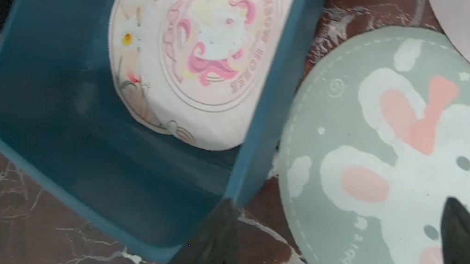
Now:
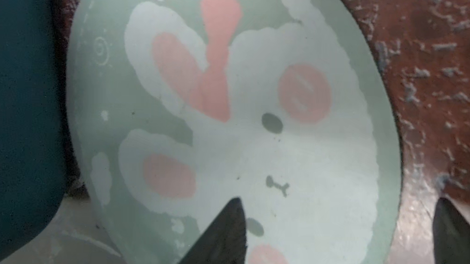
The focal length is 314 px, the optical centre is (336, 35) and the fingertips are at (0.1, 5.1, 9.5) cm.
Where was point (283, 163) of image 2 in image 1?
[466, 190]
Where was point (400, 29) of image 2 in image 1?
out of view
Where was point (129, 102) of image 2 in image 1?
[348, 126]
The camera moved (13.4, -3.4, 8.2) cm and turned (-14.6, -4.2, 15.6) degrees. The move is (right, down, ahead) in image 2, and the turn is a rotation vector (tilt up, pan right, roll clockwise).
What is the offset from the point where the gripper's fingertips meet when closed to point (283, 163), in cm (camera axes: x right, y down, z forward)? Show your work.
In image 1: (466, 190)
Lens distortion: small
Without the rotation = (466, 190) rotated by (14.6, 4.2, -15.6) degrees = (508, 64)
Disparity in x = 508 − 283 = 225 px
Pixels from centre = 508 − 336 = 172 px
Depth = (focal length × move right − pixels from centre × move ahead) ÷ disparity = (314 × 13.4 − 172 × 8.2) ÷ 225 = (4207.6 − 1410.4) ÷ 225 = 2797.2 ÷ 225 = 12.4 cm
Right of the camera ≈ -2.1 cm
Down from the camera ≈ 4.7 cm
Offset = (right, down, depth) − fingertips = (-2.1, 4.7, 12.4) − (0.1, 5.1, 9.5) = (-2.2, -0.4, 2.9) cm
If I closed now, would that point be between the fingertips? no
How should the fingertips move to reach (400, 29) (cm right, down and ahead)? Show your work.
In image 1: out of view, so can't triangulate
Estimated depth ≈ 10.3 cm
Right of the camera = (x − centre x) × depth ÷ focal length = (400 − 336) × 10.3 ÷ 314 = 2.1 cm
Down from the camera = (y − centre y) × depth ÷ focal length = (29 − 35) × 10.3 ÷ 314 = -0.2 cm
Offset = (right, down, depth) − fingertips = (2.1, -0.2, 10.3) − (0.1, 5.1, 9.5) = (2.0, -5.3, 0.8) cm
If I closed now, would that point be between the fingertips? no
